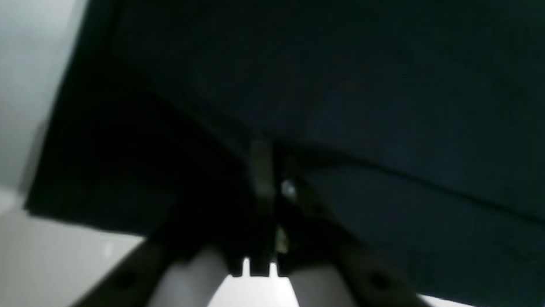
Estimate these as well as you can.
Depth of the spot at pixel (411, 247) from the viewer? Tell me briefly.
Somewhere near 20.6 centimeters.
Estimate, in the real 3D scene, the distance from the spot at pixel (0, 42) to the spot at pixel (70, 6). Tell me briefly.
The distance is about 3.3 centimeters.
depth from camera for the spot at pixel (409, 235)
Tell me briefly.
20.6 centimeters or so.
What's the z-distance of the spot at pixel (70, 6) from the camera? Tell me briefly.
14.1 centimeters, roughly.
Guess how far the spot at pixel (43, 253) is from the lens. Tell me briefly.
Depth: 13.6 centimeters.
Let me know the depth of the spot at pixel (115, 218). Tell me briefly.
It's roughly 13.4 centimeters from the lens.
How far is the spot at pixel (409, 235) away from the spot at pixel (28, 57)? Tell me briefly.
The distance is about 23.0 centimeters.
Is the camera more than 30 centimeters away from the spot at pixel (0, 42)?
No.
